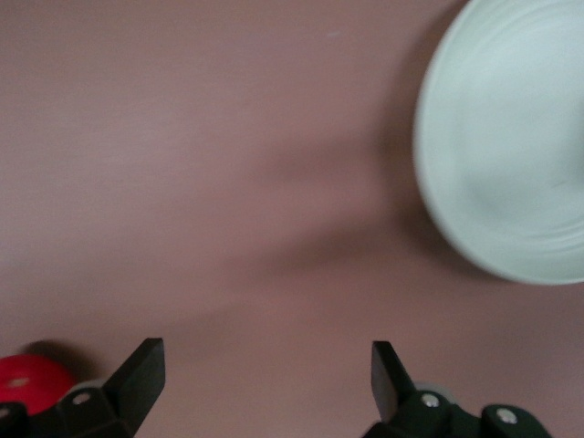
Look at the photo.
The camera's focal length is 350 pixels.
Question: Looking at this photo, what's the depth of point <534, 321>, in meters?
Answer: 0.296

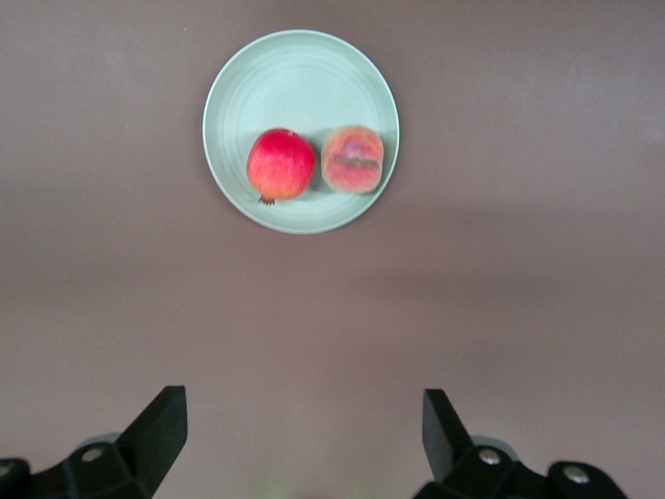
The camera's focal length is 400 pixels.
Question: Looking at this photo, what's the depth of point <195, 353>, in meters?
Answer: 0.567

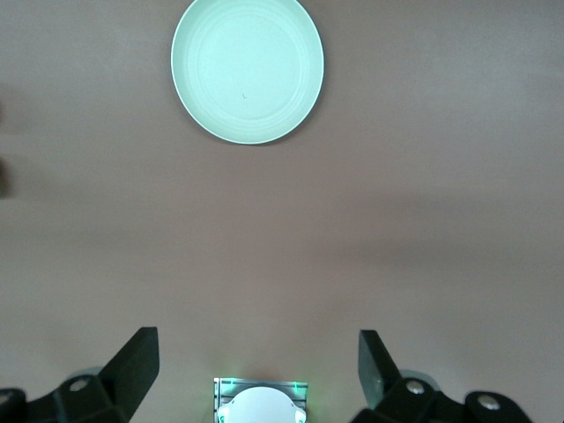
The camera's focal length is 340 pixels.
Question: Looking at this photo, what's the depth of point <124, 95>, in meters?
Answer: 0.539

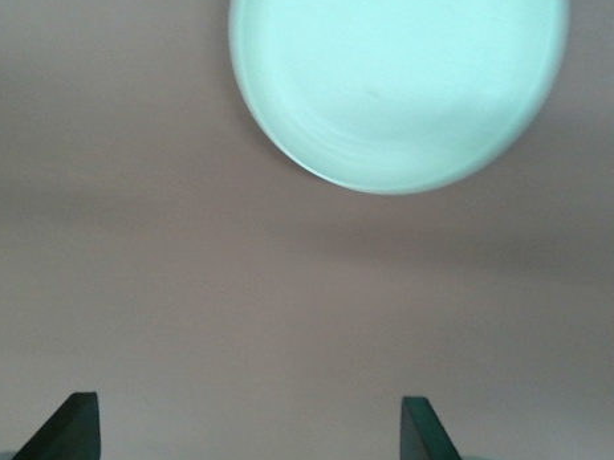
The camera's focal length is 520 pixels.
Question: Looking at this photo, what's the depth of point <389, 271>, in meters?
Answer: 0.456

